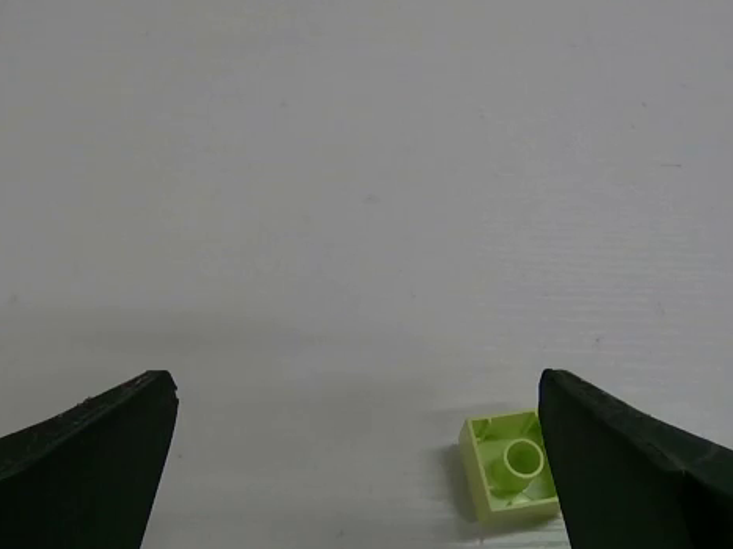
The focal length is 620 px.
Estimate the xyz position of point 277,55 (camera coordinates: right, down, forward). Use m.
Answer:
(-0.047, -0.114, 0.330)

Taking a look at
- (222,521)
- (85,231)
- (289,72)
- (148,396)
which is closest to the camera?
(148,396)

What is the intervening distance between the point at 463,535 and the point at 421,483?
2.2 centimetres

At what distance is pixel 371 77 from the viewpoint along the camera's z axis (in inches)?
12.65

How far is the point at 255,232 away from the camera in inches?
10.35

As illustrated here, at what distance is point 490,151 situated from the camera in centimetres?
29.4

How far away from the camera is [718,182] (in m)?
0.287

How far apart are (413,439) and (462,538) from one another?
3.7cm

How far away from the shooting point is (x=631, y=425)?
0.100m

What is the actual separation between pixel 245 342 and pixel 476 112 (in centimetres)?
16.5

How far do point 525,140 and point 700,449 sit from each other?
0.754ft

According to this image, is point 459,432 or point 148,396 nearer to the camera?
point 148,396

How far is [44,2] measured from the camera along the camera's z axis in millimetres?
351

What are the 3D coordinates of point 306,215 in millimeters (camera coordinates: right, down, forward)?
(-26, -25, 269)

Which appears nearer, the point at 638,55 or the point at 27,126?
the point at 27,126

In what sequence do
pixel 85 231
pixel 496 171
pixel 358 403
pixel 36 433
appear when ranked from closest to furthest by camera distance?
1. pixel 36 433
2. pixel 358 403
3. pixel 85 231
4. pixel 496 171

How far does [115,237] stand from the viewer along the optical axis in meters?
0.260

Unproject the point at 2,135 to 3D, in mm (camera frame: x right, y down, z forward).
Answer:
(-170, -65, 292)

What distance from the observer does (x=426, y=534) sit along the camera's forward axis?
0.194 m

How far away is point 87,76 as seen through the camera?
12.48 inches

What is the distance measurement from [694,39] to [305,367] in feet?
0.958

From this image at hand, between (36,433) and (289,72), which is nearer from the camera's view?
(36,433)

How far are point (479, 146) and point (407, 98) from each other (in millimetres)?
47
